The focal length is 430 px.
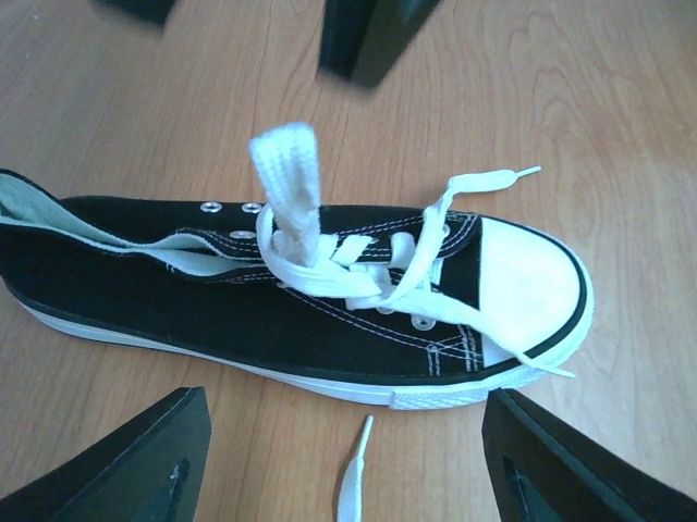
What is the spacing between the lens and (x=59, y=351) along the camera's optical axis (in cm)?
19.0

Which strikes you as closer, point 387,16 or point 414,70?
point 387,16

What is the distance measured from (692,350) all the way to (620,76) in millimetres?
195

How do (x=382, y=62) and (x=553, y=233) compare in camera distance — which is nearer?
(x=382, y=62)

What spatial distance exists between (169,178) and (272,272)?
129 mm

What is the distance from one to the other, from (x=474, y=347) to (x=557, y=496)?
0.356 feet

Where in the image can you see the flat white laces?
(359,277)

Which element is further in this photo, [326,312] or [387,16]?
[326,312]

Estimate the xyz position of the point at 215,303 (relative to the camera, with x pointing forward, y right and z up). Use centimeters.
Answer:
(16.8, -5.1, -1.6)

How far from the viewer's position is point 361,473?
0.175m

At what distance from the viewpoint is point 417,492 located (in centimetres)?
17.6

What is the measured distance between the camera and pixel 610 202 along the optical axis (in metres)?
0.248

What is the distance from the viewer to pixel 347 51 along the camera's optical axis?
0.068 metres

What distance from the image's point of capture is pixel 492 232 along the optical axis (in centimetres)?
18.6

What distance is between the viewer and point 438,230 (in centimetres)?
17.3

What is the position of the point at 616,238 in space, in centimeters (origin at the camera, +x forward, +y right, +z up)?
(23.7, 15.3, 1.4)

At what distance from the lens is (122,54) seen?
270mm

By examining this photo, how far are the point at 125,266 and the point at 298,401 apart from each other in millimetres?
91
